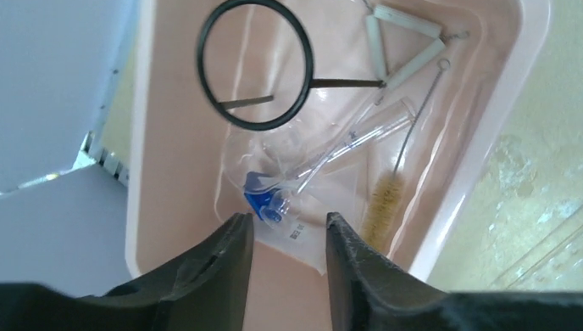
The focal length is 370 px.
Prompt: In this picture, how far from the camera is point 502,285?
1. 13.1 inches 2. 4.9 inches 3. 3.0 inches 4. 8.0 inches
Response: 1

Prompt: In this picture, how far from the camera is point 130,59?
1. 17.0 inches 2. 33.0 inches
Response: 1

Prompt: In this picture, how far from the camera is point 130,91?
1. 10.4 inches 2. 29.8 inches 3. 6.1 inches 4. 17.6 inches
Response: 4

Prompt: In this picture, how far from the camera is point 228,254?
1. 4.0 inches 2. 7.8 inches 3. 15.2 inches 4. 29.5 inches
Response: 1

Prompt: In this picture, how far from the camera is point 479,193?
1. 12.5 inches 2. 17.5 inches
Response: 1

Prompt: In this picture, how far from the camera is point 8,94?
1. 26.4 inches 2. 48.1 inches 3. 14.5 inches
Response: 3

